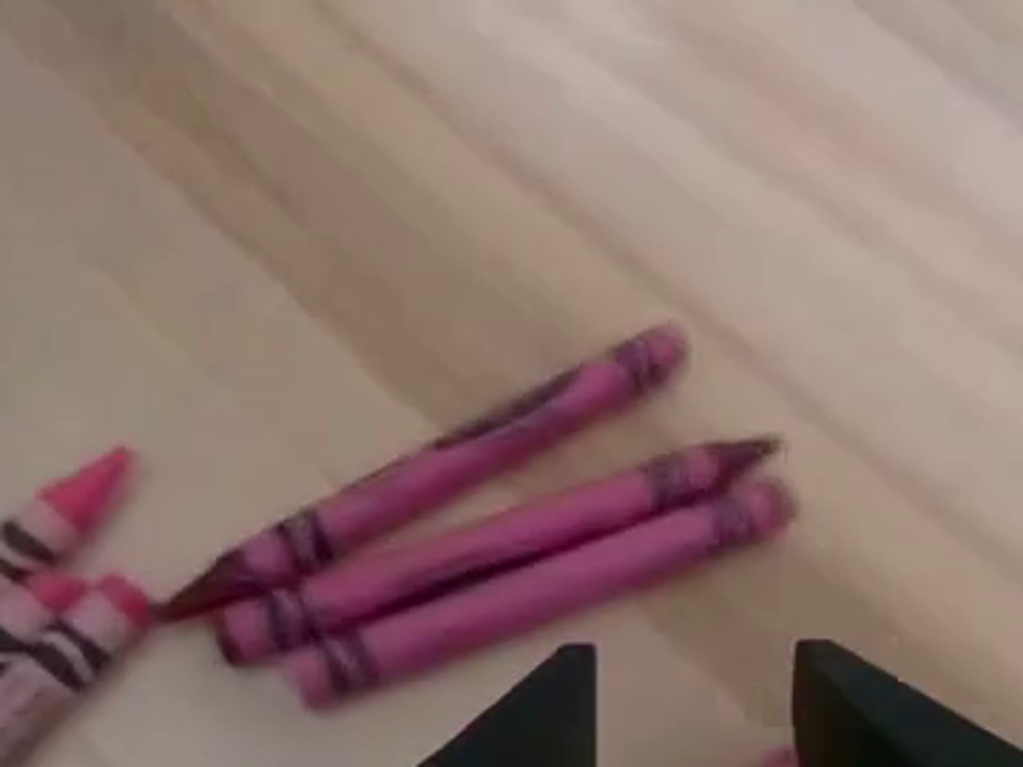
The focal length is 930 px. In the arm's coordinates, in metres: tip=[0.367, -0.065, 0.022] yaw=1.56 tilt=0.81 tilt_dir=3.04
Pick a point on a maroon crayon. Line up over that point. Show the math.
Maroon crayon: pixel (274, 623)
Spot straight below the gripper: (670, 732)
Error right in the picture: about -0.058 m
Error up in the picture: about 0.012 m
Picture right, in the arm's axes = (cos(yaw), sin(yaw)) = (cos(1.56), sin(1.56)) = (0.011, 1.000)
Picture up, in the arm's axes = (-sin(yaw), cos(yaw)) = (-1.000, 0.011)
Move = error right * picture right + error up * picture up = -0.058 * (0.011, 1.000) + 0.012 * (-1.000, 0.011) = (-0.013, -0.058) m
Target = tip + move = (0.367, -0.065) + (-0.013, -0.058) = (0.354, -0.123) m
Distance to move = sqrt((-0.013)^2 + (-0.058)^2) = 0.059 m
Already lined up (within 0.02 m)? 0.059 >= 0.02, so no
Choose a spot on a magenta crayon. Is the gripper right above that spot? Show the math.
Magenta crayon: pixel (589, 393)
Spot straight below the gripper: (670, 732)
Error right in the picture: about -0.014 m
Error up in the picture: about 0.056 m
Picture right, in the arm's axes = (cos(yaw), sin(yaw)) = (cos(1.56), sin(1.56)) = (0.011, 1.000)
Picture up, in the arm's axes = (-sin(yaw), cos(yaw)) = (-1.000, 0.011)
Move = error right * picture right + error up * picture up = -0.014 * (0.011, 1.000) + 0.056 * (-1.000, 0.011) = (-0.056, -0.013) m
Target = tip + move = (0.367, -0.065) + (-0.056, -0.013) = (0.311, -0.078) m
Distance to move = sqrt((-0.056)^2 + (-0.013)^2) = 0.057 m
Lined up (within 0.02 m)? 0.057 >= 0.02, so no
